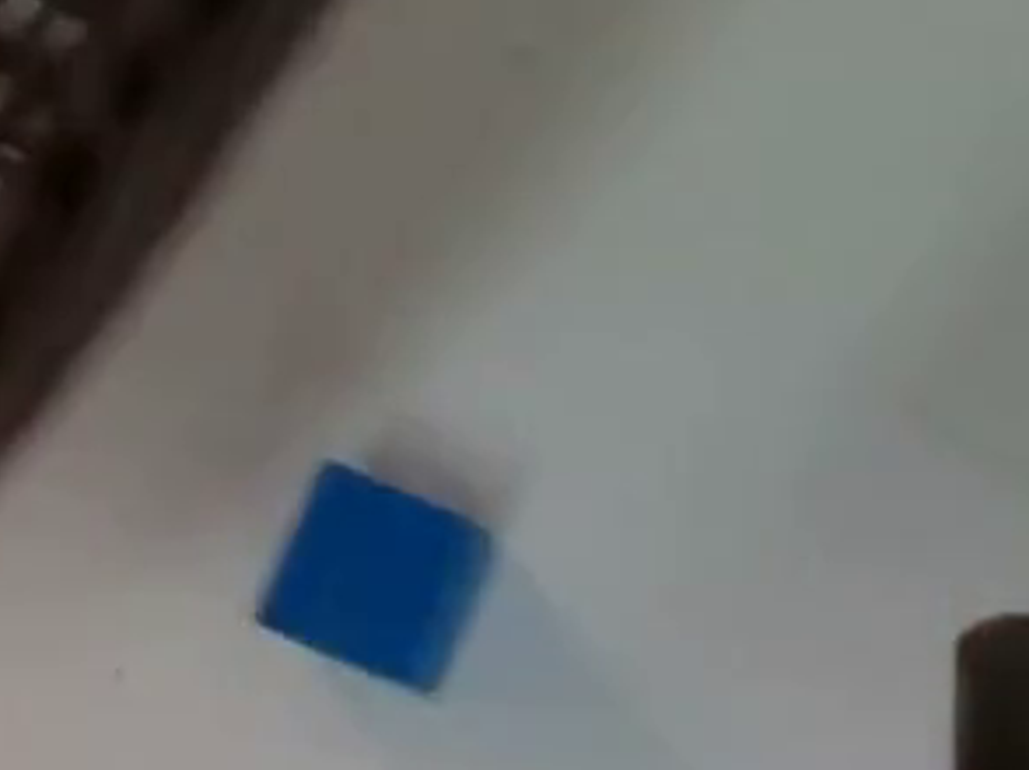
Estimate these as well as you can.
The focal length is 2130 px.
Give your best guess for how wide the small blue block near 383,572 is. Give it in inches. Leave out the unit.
1.3
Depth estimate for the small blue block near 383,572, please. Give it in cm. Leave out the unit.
35.0
